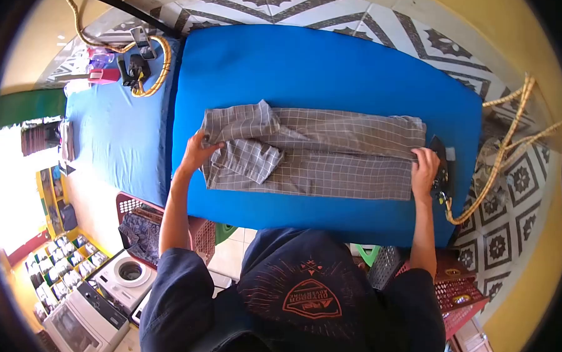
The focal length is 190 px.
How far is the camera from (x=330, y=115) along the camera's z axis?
0.500m

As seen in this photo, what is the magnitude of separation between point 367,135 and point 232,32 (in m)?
0.531

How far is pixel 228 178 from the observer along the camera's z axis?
0.595 metres

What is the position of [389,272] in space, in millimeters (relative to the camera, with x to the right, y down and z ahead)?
(502, 450, 714)

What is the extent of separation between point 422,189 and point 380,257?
2.077ft

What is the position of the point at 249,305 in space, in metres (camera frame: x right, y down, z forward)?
(-0.040, 0.164, 0.202)

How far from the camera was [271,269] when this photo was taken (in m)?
0.280

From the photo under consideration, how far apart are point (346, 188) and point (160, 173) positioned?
2.191 feet

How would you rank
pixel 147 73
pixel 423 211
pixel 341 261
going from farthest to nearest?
pixel 147 73, pixel 423 211, pixel 341 261

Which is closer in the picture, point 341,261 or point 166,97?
point 341,261

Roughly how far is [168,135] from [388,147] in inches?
28.15

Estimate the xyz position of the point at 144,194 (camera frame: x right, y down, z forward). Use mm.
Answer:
(-577, 80, 665)

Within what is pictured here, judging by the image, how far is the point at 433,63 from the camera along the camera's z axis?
41.5cm

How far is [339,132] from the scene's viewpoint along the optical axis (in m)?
0.458

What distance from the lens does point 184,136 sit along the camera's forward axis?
58.6 centimetres

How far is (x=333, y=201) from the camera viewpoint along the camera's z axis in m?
0.581

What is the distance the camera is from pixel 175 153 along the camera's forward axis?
0.609 meters

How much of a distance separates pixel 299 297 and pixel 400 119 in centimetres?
50.7

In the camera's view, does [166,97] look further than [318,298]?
Yes

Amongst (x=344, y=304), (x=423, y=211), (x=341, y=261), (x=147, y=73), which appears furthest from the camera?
(x=147, y=73)

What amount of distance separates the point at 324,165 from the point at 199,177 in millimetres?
400

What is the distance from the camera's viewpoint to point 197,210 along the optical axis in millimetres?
633

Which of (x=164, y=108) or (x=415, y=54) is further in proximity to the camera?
(x=164, y=108)
